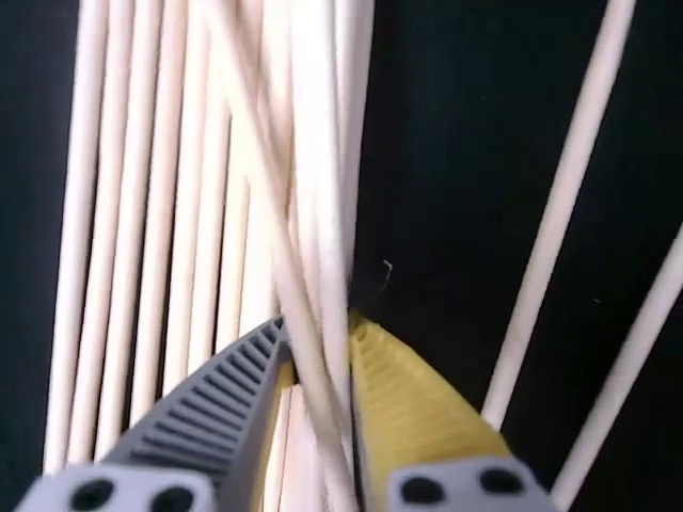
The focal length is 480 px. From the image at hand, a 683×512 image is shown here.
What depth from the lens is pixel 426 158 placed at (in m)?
0.120

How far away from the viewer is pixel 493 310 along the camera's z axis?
0.131 m

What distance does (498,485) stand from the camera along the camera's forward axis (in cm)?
7.5

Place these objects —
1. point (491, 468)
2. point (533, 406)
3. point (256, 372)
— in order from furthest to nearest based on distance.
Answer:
point (533, 406) > point (256, 372) > point (491, 468)

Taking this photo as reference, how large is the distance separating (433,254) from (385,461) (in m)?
0.059

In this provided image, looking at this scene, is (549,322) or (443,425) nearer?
(443,425)

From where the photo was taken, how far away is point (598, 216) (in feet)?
0.377

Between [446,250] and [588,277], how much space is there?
3.4 centimetres

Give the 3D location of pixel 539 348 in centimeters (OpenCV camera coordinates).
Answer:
(5.4, 2.6, 12.6)

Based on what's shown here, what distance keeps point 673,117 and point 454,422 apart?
83mm

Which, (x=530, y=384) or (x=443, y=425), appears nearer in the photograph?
(x=443, y=425)

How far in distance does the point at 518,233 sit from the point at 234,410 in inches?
3.18

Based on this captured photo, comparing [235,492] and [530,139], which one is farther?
[530,139]

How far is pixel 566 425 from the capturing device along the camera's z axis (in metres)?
0.133

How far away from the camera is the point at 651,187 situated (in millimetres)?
112

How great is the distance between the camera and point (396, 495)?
0.071 metres

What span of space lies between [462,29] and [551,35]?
0.77 inches

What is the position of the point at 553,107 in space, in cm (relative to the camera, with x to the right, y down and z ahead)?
(5.2, -3.3, 11.4)

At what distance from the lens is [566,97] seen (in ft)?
0.369

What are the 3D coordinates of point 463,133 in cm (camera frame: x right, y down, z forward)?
(3.2, -2.8, 11.7)

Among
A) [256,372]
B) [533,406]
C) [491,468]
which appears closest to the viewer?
[491,468]

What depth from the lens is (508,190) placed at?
0.395 ft

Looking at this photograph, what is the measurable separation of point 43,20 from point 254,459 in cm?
12.1
